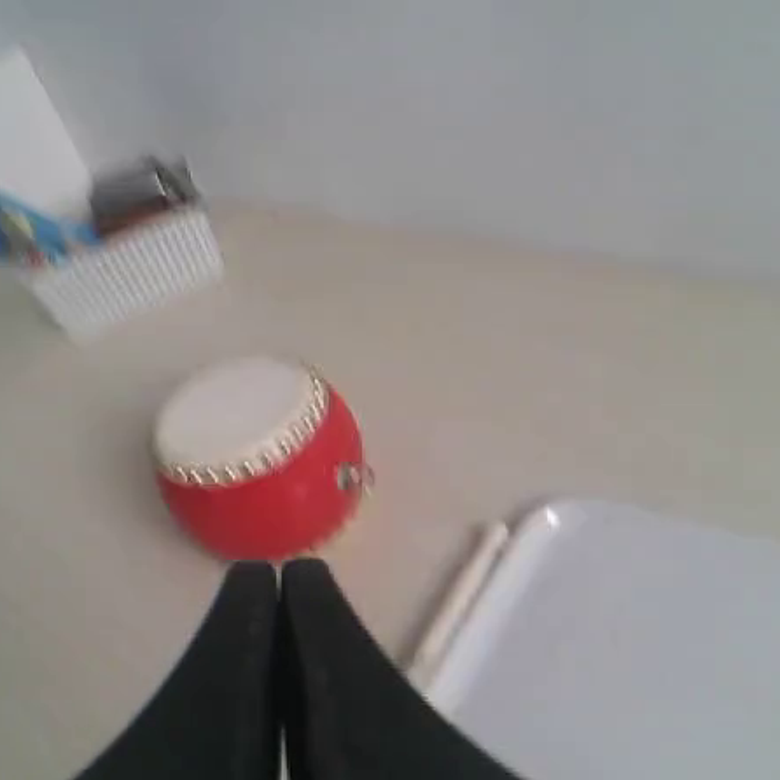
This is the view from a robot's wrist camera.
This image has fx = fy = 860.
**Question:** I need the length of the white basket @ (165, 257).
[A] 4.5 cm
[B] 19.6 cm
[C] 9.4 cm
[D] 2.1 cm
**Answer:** B

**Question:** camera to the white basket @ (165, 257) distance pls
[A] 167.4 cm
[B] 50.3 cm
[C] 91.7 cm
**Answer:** C

